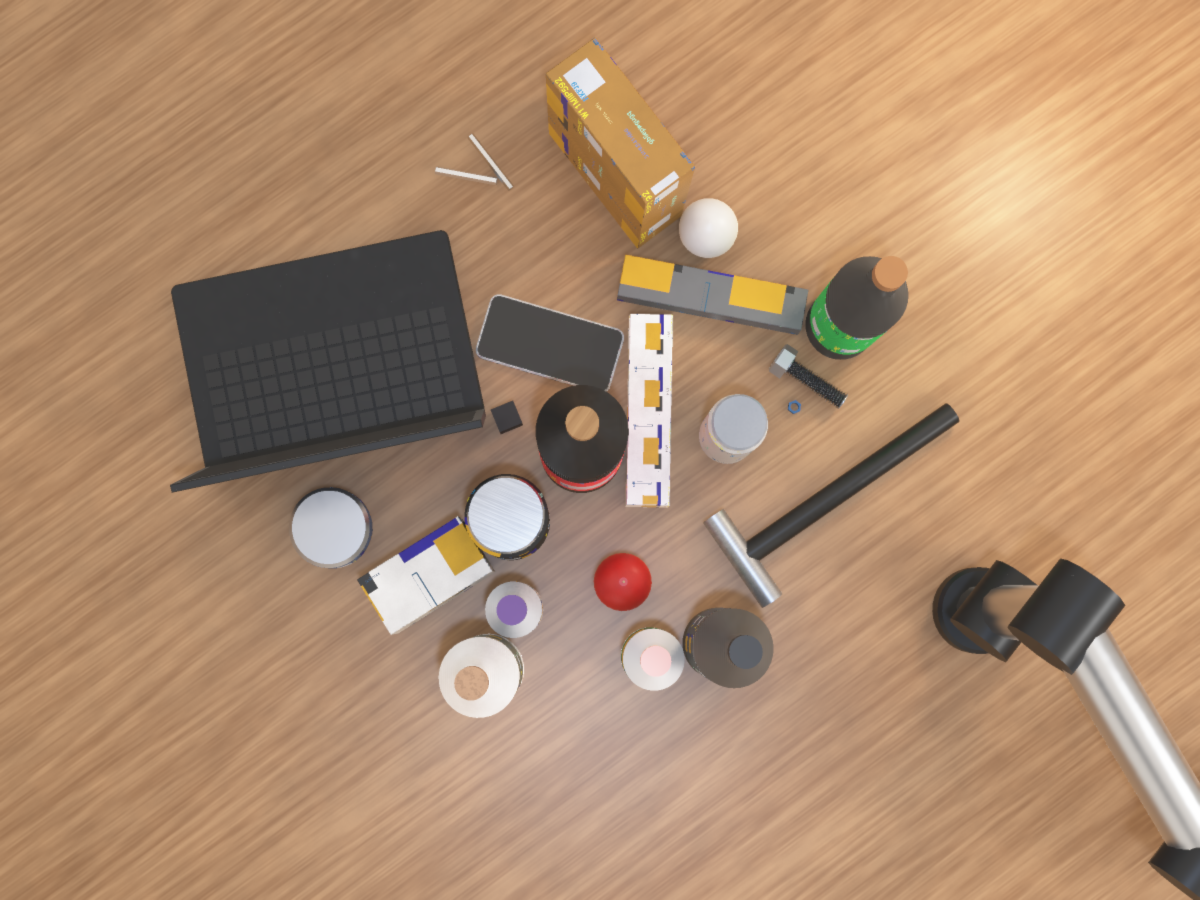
**Depth to the bottle at (514,609), please. Give it in meters.**
1.68

**how far apart the bolt at (805,376) and the box at (617,143)
Give it in meters.**
0.35

**Need depth of the bolt at (805,376) from the camera. Give it in meters.**
1.82

